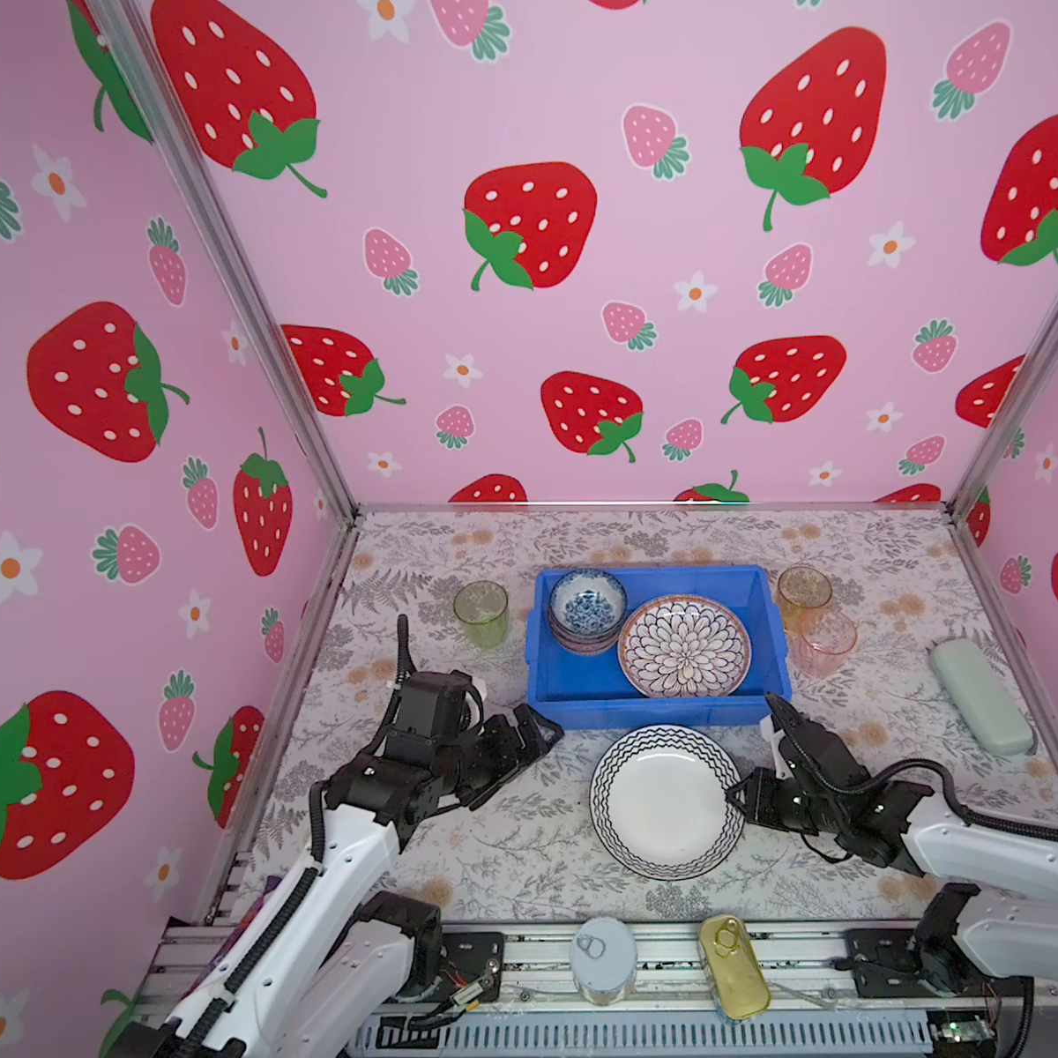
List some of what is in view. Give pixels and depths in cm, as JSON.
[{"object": "blue floral bowl", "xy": [587, 602], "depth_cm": 100.8}, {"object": "large floral patterned plate", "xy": [674, 647], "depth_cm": 102.7}, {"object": "pink glass cup", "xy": [826, 641], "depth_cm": 104.4}, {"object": "grey oblong case", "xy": [963, 667], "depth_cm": 98.2}, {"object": "white round can", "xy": [604, 951], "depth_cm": 71.7}, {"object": "yellow oval tin", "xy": [745, 994], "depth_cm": 69.6}]
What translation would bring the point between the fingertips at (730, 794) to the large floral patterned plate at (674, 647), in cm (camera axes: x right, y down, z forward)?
-6.2, -18.0, 15.6
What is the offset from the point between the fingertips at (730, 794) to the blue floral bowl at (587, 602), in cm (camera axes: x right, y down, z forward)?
-20.0, -25.3, 13.6
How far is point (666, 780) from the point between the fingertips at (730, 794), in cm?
8.9
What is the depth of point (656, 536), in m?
1.202
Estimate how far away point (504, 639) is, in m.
1.044
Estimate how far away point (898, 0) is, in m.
1.219
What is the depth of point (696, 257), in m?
0.919
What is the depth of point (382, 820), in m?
0.539
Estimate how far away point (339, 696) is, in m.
0.987
